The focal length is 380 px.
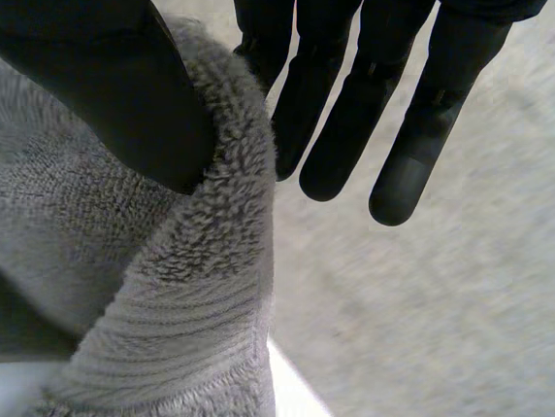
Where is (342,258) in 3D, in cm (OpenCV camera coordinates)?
(11.1, 8.5, 66.1)

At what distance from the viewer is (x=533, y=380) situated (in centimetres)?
58.8

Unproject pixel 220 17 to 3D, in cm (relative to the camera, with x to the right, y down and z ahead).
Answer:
(-10.3, -34.6, 69.4)

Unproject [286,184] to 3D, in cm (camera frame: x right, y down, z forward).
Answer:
(1.6, -4.3, 68.2)

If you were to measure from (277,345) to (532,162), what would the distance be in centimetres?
51.6

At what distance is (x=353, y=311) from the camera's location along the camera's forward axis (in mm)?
660

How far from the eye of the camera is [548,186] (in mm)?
577

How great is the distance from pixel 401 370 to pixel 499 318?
0.178 meters

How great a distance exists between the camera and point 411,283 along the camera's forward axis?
63.3 cm

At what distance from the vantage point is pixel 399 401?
64.5 cm

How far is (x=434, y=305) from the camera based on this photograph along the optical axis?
0.625 meters

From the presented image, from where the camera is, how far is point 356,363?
0.663 metres

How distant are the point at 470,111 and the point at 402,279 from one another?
0.289 m

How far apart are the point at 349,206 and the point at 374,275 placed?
12.3 centimetres

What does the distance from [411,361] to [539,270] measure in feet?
0.799

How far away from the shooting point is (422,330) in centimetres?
63.1

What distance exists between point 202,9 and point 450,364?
755 mm

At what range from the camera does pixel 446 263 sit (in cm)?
61.7
